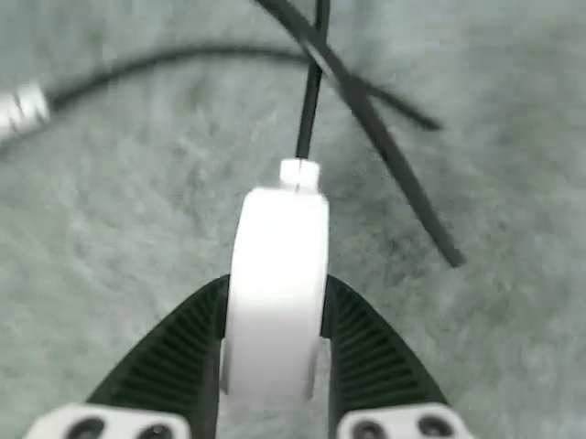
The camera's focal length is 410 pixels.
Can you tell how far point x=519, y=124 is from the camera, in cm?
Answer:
15.4 centimetres
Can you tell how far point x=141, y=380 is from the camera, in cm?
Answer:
8.4 centimetres
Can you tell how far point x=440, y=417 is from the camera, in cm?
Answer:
7.5 centimetres
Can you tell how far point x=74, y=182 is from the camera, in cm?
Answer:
13.8 centimetres
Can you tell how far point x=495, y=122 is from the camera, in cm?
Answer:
15.3 centimetres
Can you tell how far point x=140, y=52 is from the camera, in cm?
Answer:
13.0 centimetres
